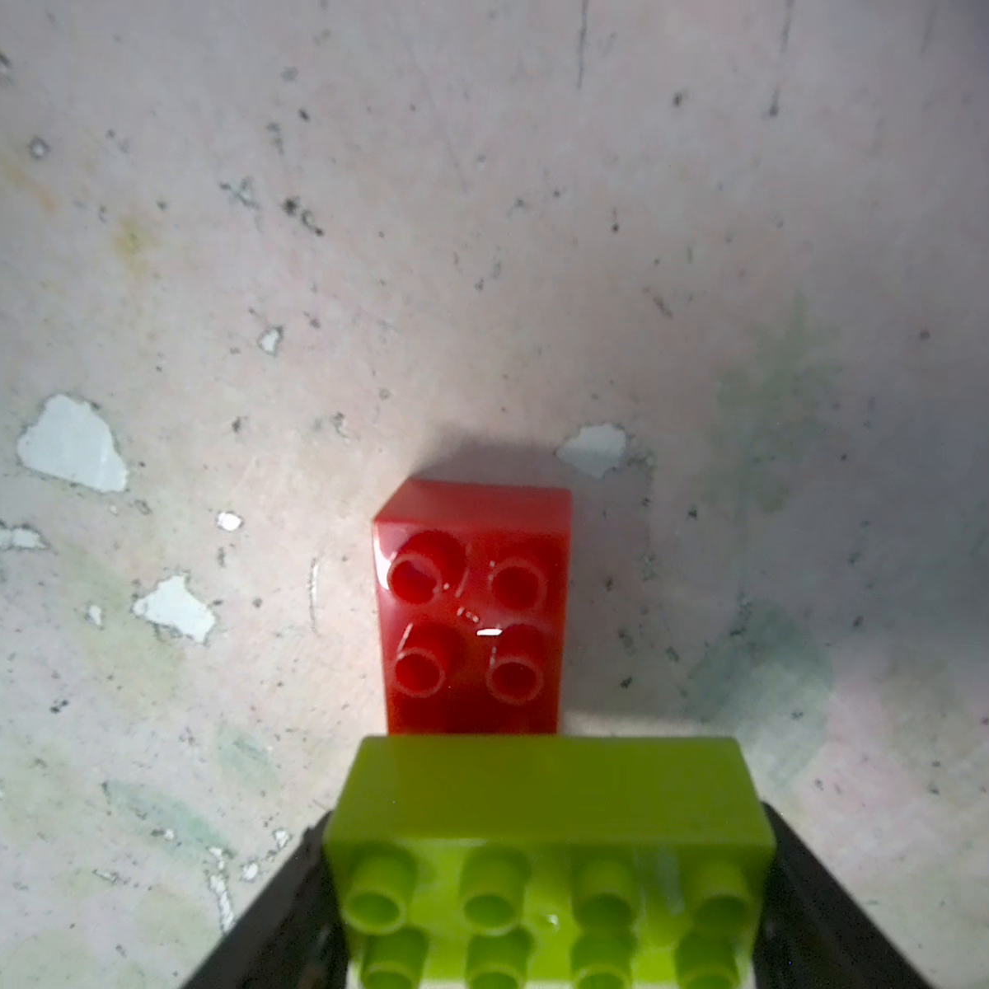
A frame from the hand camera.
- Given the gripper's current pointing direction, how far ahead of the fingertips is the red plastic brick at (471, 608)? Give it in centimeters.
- Roughly 0.7 centimeters.
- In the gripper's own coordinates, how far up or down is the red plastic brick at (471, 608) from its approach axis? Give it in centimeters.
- 3.8 centimeters up.
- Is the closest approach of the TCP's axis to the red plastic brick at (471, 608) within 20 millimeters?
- No.
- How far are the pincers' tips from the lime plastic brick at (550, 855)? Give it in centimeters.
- Roughly 2.9 centimeters.
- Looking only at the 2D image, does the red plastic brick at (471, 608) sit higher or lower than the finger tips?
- Higher.
